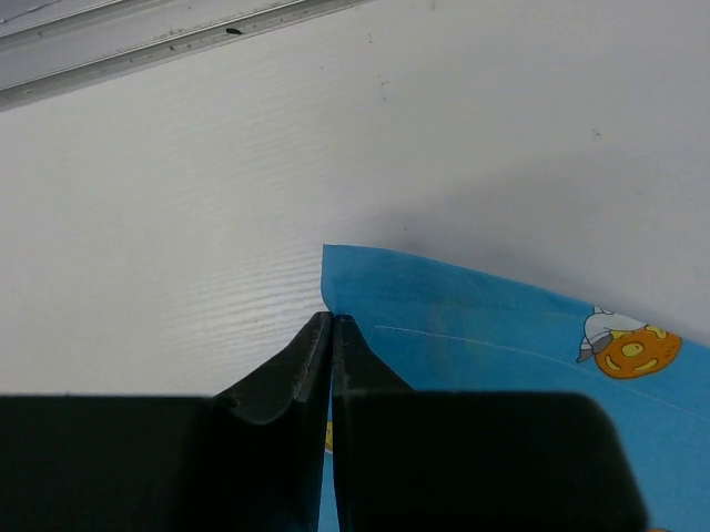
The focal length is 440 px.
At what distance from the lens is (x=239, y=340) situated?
210 millimetres

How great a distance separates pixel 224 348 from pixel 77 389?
0.081 m

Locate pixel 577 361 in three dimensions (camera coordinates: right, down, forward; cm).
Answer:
(9.8, 3.8, 18.6)

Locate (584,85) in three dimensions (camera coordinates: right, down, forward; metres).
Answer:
(0.107, -0.086, 0.197)

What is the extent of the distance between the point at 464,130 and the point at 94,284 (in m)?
0.196

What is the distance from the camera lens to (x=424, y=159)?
20.3 centimetres

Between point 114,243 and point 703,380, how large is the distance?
0.276m

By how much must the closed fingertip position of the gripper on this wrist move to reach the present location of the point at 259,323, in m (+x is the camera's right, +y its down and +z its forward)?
(-0.039, 0.007, 0.060)

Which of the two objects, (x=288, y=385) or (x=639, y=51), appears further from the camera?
(x=639, y=51)

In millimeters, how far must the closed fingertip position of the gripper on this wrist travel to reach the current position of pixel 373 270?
50

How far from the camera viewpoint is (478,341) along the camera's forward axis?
190 mm

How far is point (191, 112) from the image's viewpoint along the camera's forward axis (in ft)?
0.698

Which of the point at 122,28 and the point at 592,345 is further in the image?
the point at 122,28

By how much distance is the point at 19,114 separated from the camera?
220 millimetres

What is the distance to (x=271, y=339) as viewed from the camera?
20.9 cm

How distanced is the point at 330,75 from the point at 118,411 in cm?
20.3

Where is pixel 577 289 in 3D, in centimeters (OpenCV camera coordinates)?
(10.3, 0.8, 19.6)

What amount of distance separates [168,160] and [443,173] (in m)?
0.134

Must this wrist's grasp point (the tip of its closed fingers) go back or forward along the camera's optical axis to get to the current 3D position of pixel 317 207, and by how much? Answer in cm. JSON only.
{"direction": "forward", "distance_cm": 5.8}

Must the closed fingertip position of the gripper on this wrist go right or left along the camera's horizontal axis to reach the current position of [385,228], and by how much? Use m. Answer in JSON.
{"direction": "right", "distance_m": 0.022}

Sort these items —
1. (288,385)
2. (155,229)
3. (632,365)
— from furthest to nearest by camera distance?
(155,229), (632,365), (288,385)

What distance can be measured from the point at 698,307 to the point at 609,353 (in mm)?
49

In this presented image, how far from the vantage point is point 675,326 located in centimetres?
19.3

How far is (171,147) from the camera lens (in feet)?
0.701

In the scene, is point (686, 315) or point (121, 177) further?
point (121, 177)

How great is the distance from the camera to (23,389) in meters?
0.220

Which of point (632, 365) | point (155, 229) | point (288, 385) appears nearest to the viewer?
point (288, 385)
